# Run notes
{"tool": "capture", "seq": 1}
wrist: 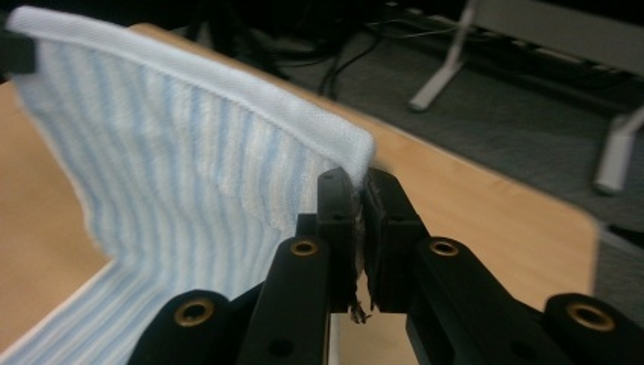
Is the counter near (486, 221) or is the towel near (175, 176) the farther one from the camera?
the counter
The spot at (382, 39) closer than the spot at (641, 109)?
no
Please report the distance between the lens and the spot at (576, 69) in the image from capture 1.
about 1728 millimetres
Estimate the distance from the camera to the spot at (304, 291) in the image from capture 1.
about 59 millimetres
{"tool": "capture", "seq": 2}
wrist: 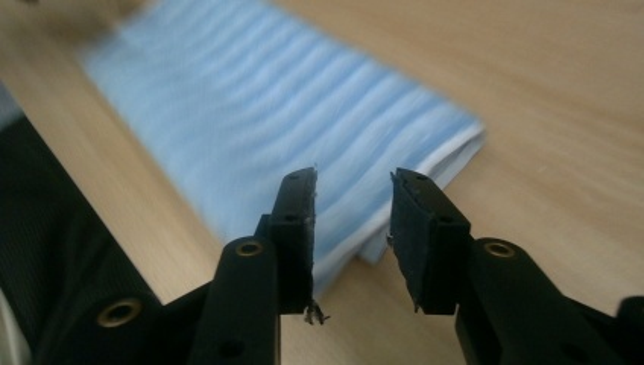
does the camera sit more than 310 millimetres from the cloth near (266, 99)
no
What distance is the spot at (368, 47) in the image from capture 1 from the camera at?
about 1869 millimetres
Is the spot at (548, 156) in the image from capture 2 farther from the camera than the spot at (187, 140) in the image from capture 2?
no
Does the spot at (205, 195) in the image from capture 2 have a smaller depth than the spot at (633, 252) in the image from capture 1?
yes
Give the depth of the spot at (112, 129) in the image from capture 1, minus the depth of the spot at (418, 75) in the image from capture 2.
-35 millimetres
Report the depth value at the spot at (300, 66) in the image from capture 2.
about 248 millimetres
